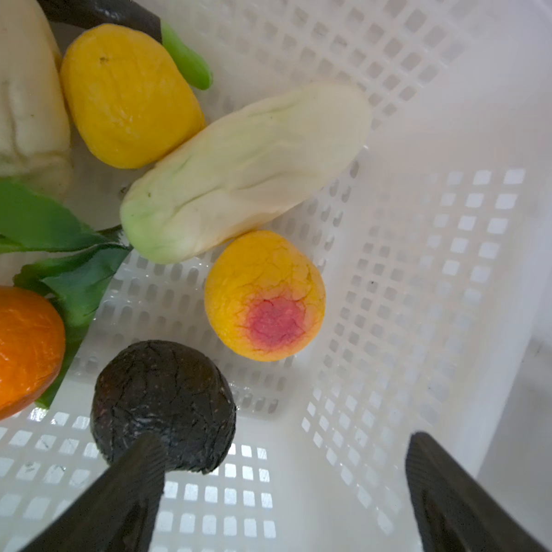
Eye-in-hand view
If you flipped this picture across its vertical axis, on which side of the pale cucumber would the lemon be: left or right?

right

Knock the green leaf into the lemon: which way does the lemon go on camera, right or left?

right

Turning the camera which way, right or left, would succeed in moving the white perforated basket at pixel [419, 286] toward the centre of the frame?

right

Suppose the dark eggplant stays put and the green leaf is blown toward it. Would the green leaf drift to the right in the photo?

yes

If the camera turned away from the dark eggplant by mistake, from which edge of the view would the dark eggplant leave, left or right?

left

